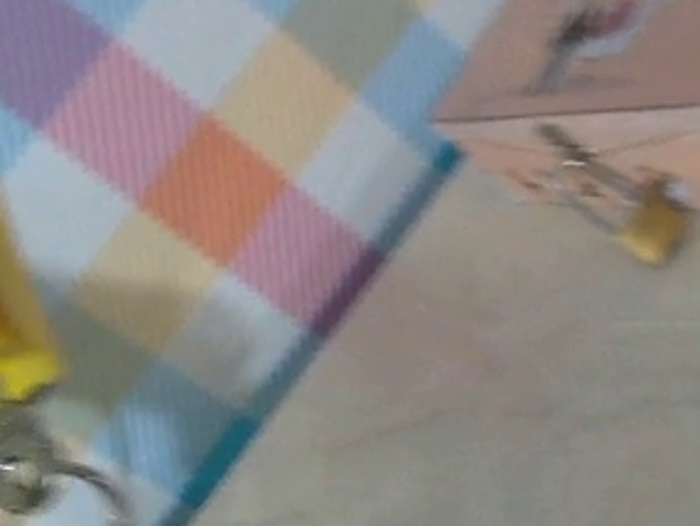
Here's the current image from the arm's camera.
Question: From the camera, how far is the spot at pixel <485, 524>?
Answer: Somewhere near 49.4 cm.

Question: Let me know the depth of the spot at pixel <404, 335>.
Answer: 65.7 cm, roughly.

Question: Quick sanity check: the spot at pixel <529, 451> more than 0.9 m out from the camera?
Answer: no

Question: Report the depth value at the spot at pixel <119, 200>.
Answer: About 72.7 cm from the camera.

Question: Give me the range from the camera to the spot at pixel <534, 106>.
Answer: The camera is 52.6 cm from the spot at pixel <534, 106>.

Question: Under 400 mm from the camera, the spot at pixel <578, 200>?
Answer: no

